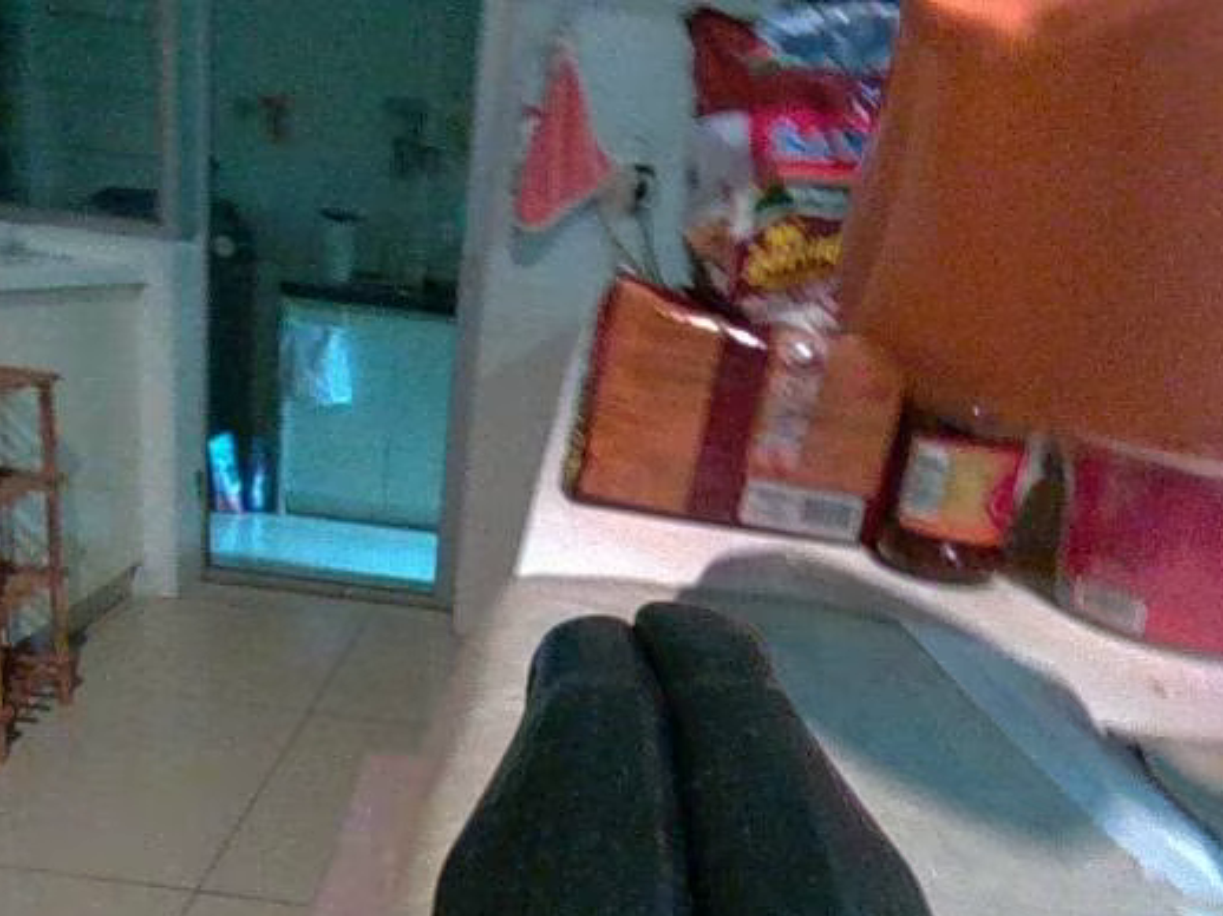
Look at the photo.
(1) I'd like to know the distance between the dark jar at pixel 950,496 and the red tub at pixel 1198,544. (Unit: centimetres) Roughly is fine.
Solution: 11 cm
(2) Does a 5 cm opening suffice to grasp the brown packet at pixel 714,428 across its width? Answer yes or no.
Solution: No
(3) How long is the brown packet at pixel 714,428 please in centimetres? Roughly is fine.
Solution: 16 cm
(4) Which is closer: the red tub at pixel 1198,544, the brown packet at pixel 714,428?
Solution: The red tub
